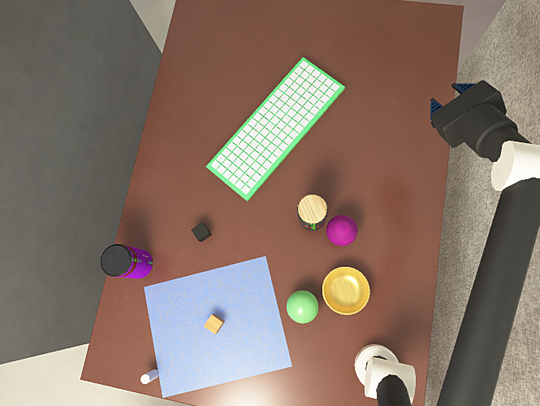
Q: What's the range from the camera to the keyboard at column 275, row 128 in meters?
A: Approximately 0.959 m
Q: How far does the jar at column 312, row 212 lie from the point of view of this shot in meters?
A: Approximately 0.818 m
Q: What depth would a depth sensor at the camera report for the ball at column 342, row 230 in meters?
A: Approximately 0.845 m
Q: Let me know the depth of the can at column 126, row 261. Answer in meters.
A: Approximately 0.816 m
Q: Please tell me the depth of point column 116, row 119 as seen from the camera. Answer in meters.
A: Approximately 1.264 m
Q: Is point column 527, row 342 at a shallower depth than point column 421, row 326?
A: Yes
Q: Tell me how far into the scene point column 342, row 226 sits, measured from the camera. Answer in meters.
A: Approximately 0.847 m
